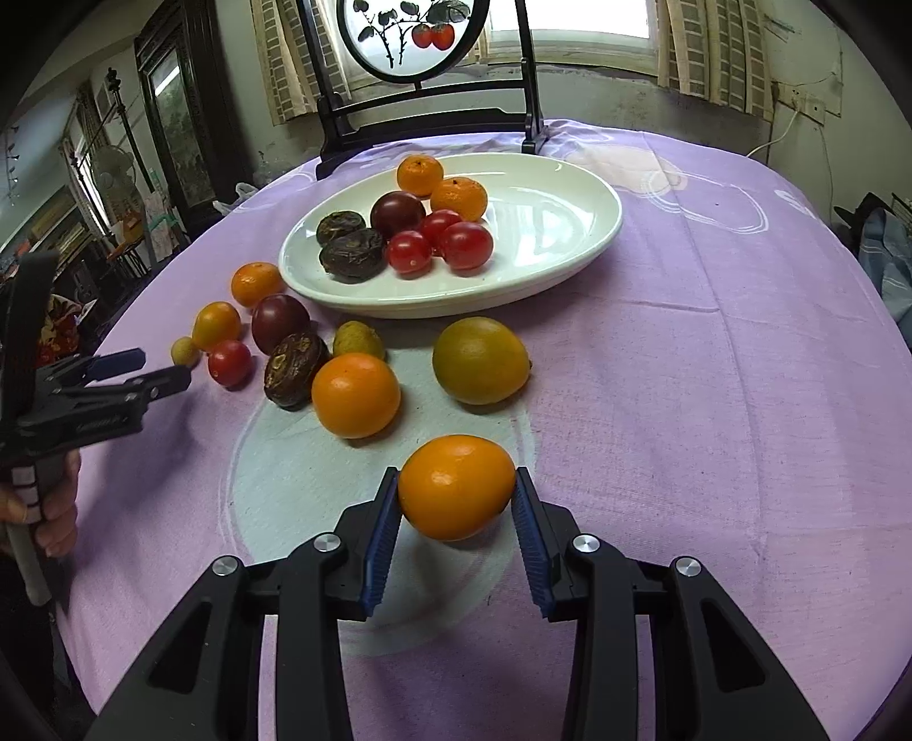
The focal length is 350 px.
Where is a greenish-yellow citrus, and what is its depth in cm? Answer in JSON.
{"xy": [480, 361], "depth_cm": 13.8}
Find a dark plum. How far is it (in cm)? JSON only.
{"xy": [281, 322], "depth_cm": 18.5}
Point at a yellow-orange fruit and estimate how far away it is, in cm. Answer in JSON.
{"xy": [215, 325], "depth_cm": 20.2}
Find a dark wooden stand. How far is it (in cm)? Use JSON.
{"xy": [425, 123], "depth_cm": 43.0}
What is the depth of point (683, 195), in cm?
26.4
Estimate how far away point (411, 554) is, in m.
0.121
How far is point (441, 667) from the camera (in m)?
0.092
